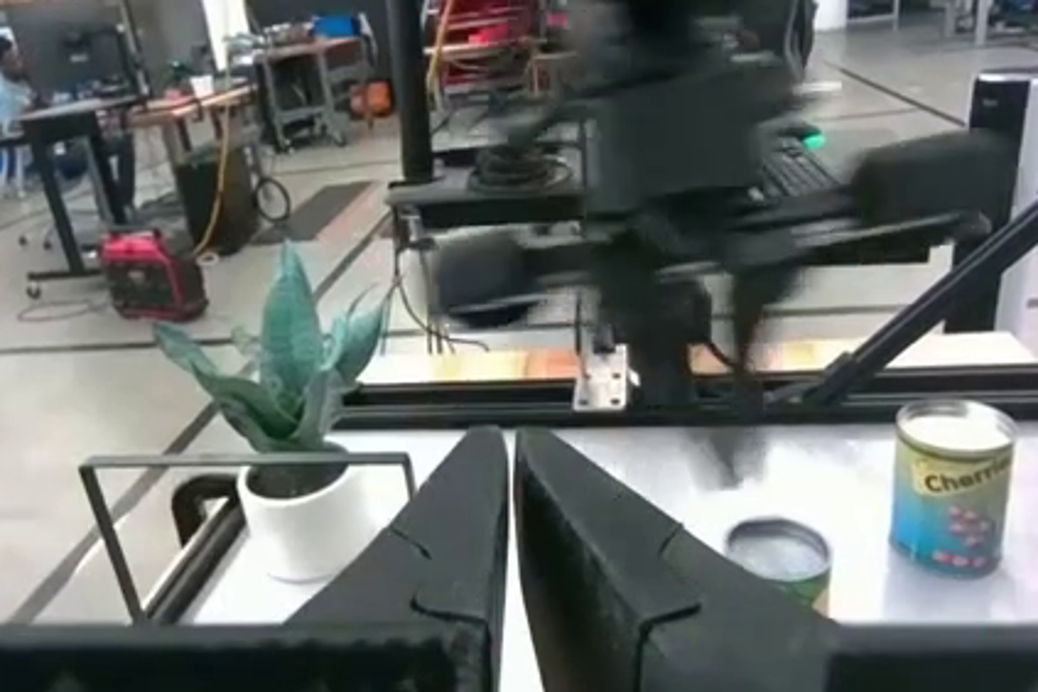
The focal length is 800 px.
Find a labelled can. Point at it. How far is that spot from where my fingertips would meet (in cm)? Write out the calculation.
Where the fingertips would meet: pixel (509, 460), depth ≈ 11.0 cm
Labelled can: pixel (955, 433), depth ≈ 51.6 cm
Ahead = object depth - fingertip depth = 51.6 - 11.0 = 40.6 cm
Right of the fingertips ≈ 33.0 cm
Down from the fingertips ≈ 5.4 cm
Distance = √(ahead² + right² + down²) = √(40.6² + 33.0² + 5.4²) = 52.6 cm
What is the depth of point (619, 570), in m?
0.07
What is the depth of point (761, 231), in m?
0.26
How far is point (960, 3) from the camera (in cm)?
508.8
